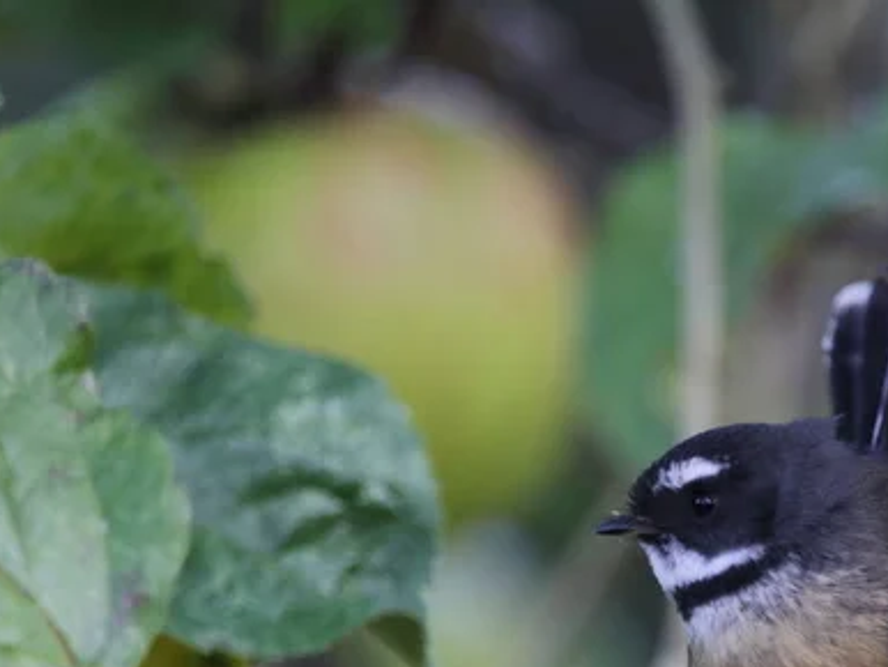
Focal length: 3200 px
the blurry apple @ (417, 279) z distance from camera	537 mm
true length of the blurry apple @ (417, 279)	73 mm
depth to the fantail bird	456 mm
